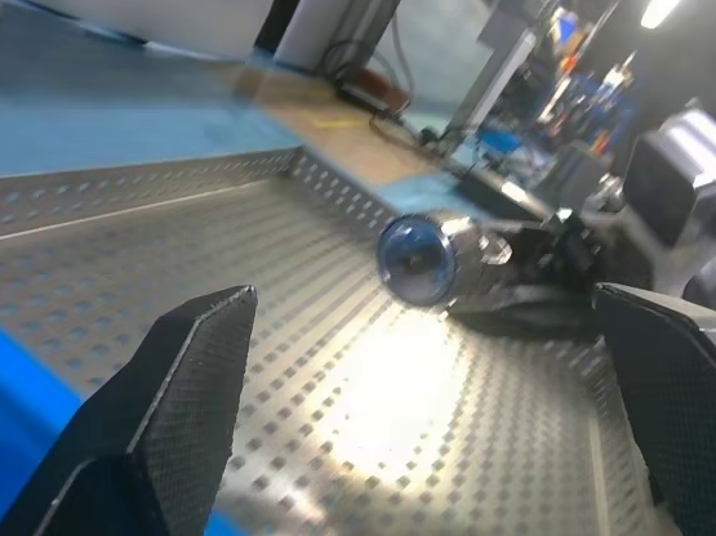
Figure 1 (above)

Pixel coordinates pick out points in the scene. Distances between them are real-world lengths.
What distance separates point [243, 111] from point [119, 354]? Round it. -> ~50 centimeters
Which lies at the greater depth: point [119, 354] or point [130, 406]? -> point [119, 354]
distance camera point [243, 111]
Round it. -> ~68 centimeters
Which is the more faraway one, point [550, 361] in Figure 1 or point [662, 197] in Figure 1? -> point [550, 361] in Figure 1
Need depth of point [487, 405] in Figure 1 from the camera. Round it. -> ~38 centimeters
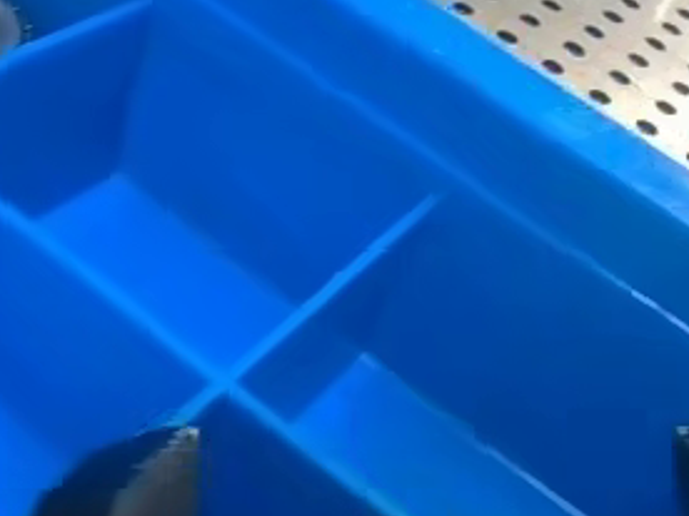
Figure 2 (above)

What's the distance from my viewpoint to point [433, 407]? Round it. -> ~16 centimeters
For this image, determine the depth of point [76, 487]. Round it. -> ~9 centimeters
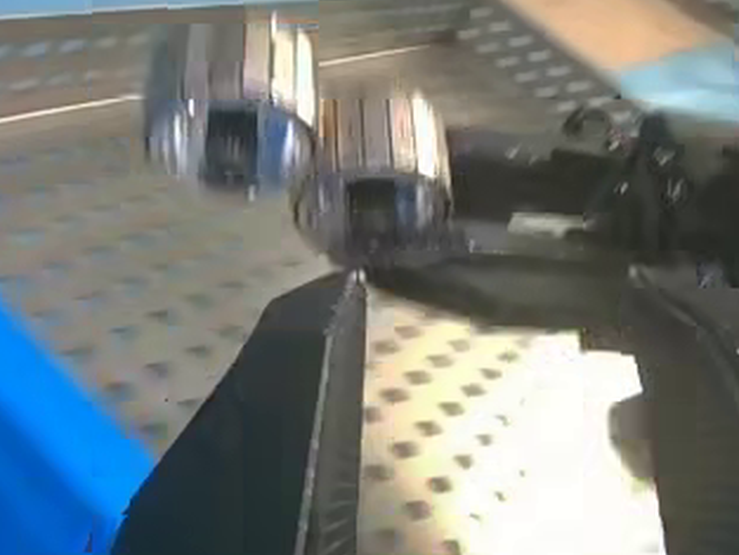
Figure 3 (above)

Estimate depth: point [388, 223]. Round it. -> ~20 centimeters
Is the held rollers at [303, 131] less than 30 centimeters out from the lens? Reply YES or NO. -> YES
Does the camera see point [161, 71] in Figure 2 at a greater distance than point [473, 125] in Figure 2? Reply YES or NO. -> YES
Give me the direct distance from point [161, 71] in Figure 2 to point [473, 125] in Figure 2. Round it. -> ~5 centimeters
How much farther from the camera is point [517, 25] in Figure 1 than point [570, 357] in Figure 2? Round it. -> 84 centimeters
